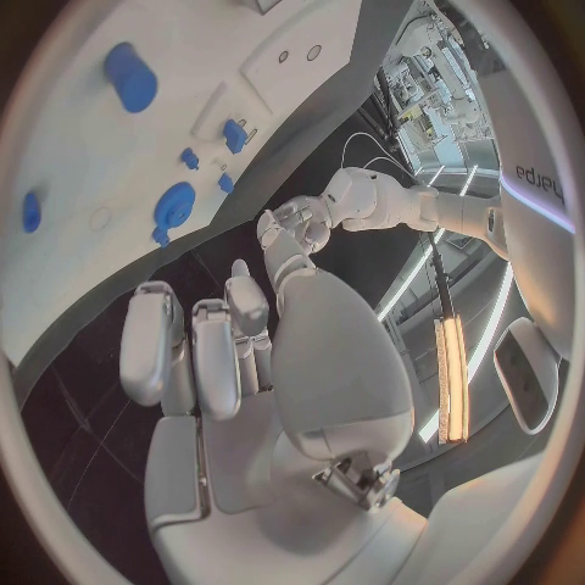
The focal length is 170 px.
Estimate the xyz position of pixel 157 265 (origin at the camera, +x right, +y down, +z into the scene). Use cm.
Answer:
(-25.4, -4.3, 26.4)

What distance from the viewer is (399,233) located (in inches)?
46.31

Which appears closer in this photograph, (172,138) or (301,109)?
(172,138)

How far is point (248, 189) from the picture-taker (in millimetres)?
393

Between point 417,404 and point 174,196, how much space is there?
8.321ft

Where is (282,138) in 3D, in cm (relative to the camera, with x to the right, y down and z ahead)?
(-1.0, -25.8, 28.7)

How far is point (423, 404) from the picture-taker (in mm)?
1441

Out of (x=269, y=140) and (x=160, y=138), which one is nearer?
(x=160, y=138)

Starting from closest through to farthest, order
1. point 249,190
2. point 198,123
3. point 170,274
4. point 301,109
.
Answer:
1. point 198,123
2. point 301,109
3. point 249,190
4. point 170,274

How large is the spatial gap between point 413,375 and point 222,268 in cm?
248.5

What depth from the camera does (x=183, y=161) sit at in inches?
5.38

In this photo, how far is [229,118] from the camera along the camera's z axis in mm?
133

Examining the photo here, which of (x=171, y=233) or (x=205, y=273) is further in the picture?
(x=205, y=273)

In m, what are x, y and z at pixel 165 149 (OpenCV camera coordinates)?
(-0.111, -0.105, 0.104)

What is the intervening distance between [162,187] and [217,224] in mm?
287

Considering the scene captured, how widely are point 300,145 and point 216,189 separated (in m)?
0.30

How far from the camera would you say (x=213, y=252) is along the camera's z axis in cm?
83.1

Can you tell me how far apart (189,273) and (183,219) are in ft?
2.02

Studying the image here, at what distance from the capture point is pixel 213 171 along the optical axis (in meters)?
0.21

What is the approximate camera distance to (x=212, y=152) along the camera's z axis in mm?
169

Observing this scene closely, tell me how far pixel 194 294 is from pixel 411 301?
3889mm

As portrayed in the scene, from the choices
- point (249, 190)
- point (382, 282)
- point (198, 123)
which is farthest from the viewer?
point (382, 282)

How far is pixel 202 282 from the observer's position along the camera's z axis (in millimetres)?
779
